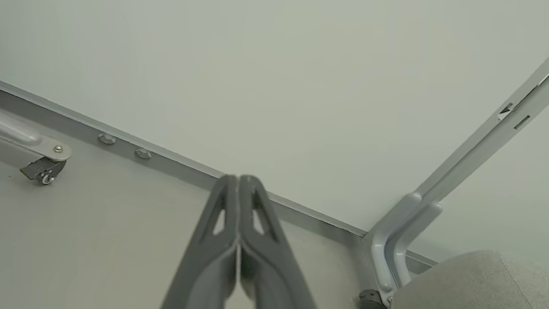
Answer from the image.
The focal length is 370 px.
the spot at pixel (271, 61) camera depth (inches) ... 26.1
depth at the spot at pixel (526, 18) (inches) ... 26.0
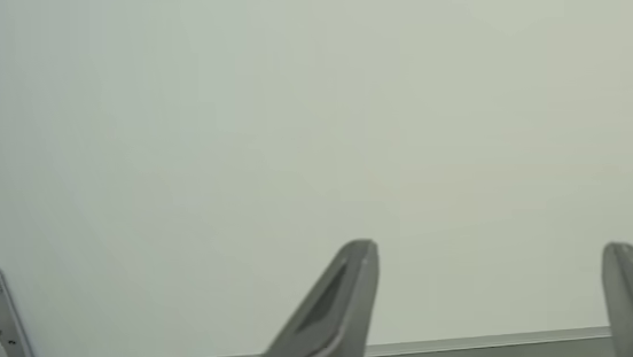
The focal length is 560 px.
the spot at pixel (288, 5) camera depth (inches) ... 22.8
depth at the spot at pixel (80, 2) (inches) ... 23.1
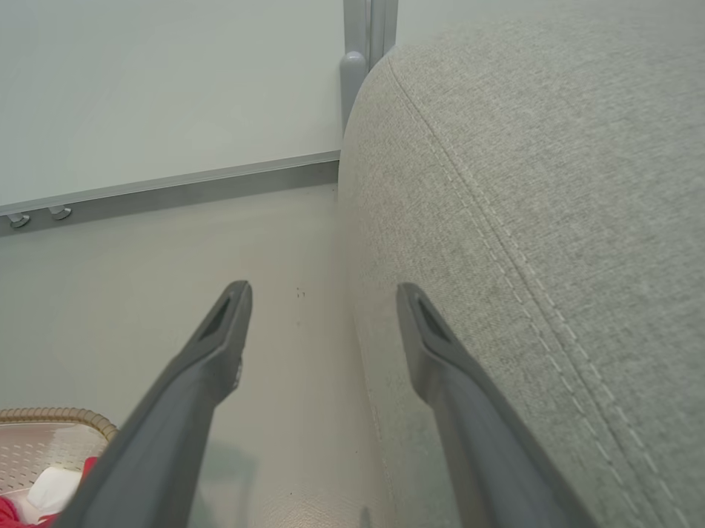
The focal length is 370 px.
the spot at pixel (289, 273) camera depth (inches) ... 21.2
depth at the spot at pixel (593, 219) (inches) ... 5.2
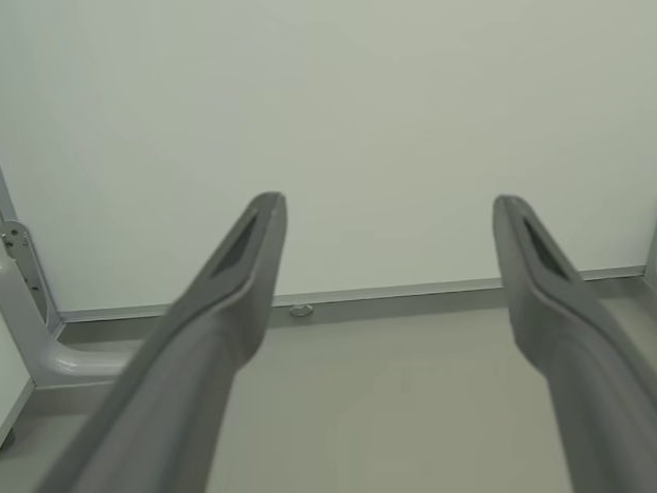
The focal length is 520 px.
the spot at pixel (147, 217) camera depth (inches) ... 27.6
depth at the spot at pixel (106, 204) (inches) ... 27.0
